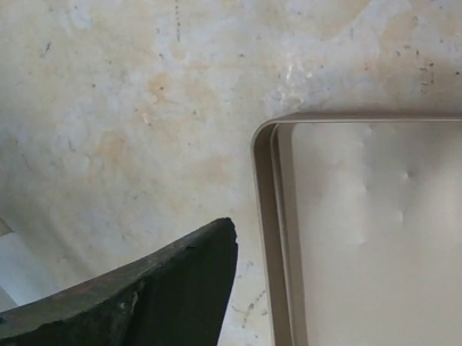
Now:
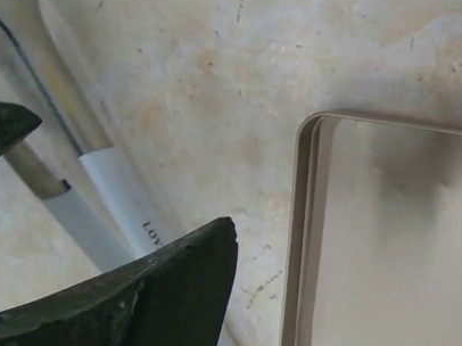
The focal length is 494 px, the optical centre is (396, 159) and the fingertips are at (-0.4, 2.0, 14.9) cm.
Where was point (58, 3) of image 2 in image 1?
[10, 52]
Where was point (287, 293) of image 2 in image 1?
[274, 310]
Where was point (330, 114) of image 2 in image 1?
[283, 120]
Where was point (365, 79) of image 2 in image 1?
[313, 78]
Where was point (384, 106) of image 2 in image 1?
[336, 103]
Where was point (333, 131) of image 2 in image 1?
[291, 137]
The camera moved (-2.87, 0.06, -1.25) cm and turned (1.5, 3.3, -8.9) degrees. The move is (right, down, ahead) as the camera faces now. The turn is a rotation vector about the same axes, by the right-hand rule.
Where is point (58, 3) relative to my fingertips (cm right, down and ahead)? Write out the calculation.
In image 1: (10, 52)
Lens distortion: small
With the camera's turn undone = (10, 52) rotated by (-1.5, -3.3, 8.9) degrees = (-13, -2)
Parallax in x = -13 - 58 = -71 px
Pixels from centre = -13 - 396 = -409 px
Depth = (focal length * move right - pixels from centre * move ahead) / parallax = (494 * (-2.87) - (-409) * (-1.25)) / (-71) = (-1417.78 - 511.25) / (-71) = -1929.03 / (-71) = 27.2 cm
Right of the camera ≈ -18.9 cm
Down from the camera ≈ -8.7 cm
Offset = (right, down, depth) - fingertips = (-18.9, -8.7, 27.2) - (-0.4, 2.0, 14.9) = (-18.5, -10.7, 12.3) cm
Is that point where the fingertips would close? no
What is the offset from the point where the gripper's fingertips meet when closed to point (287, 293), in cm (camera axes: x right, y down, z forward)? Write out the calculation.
In image 1: (274, 310)
Lens distortion: small
With the camera's turn undone = (274, 310) rotated by (-1.5, -3.3, 8.9) degrees = (219, 303)
Parallax in x = 219 - 287 = -68 px
Pixels from centre = 219 - 396 = -177 px
Depth = (focal length * move right - pixels from centre * move ahead) / parallax = (494 * (-2.87) - (-177) * (-1.25)) / (-68) = (-1417.78 - 221.25) / (-68) = -1639.03 / (-68) = 24.1 cm
Right of the camera = (x - centre x) * depth / focal length = (287 - 396) * 24.1 / 494 = -5.3 cm
Down from the camera = (y - centre y) * depth / focal length = (293 - 159) * 24.1 / 494 = 6.5 cm
Offset = (right, down, depth) - fingertips = (-5.3, 6.5, 24.1) - (-0.4, 2.0, 14.9) = (-4.9, 4.5, 9.2) cm
Is that point where the fingertips would close? no
